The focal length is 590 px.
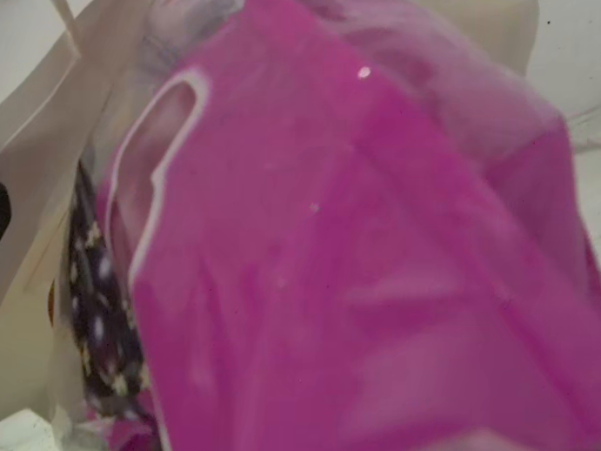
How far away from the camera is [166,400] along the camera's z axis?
0.075 meters

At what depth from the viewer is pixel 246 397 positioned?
0.230ft

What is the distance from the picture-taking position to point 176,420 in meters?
0.074

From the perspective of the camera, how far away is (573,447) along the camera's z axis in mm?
61
